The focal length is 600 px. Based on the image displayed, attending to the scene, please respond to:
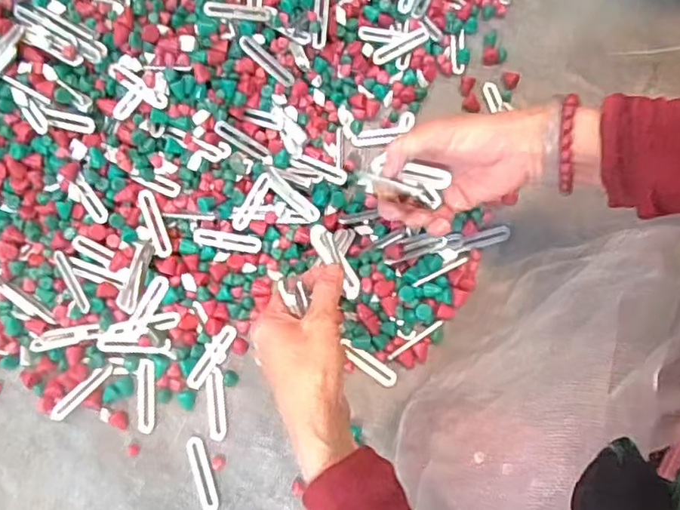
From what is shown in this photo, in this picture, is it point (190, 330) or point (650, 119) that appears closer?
point (650, 119)

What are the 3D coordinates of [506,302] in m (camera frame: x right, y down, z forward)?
(0.125, 0.036, 0.453)

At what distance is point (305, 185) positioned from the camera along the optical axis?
0.54 m

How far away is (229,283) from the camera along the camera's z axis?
0.52m

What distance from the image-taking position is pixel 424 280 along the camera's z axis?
20.44 inches

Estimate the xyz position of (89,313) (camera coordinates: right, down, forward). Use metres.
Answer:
(-0.209, 0.049, 0.504)

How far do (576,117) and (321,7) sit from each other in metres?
0.26

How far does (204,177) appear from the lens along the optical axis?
525 mm

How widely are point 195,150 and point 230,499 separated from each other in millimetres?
291

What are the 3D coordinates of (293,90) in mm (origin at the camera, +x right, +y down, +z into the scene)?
(-42, -148, 545)

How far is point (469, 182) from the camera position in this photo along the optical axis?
0.45 metres

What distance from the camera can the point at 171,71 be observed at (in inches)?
20.29

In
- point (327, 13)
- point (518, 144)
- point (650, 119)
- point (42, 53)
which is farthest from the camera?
point (327, 13)

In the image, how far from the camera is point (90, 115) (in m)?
0.51

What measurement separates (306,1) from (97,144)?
223 millimetres

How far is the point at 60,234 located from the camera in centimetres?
51.1

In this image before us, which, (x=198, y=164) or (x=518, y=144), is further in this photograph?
(x=198, y=164)

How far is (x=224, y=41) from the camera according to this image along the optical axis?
1.724ft

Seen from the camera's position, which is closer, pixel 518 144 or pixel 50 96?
pixel 518 144

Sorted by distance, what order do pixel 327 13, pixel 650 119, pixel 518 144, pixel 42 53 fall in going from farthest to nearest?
pixel 327 13, pixel 42 53, pixel 518 144, pixel 650 119

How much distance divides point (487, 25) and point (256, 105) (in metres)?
0.24

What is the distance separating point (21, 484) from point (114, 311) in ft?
0.51

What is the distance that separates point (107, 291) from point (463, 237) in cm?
30.8
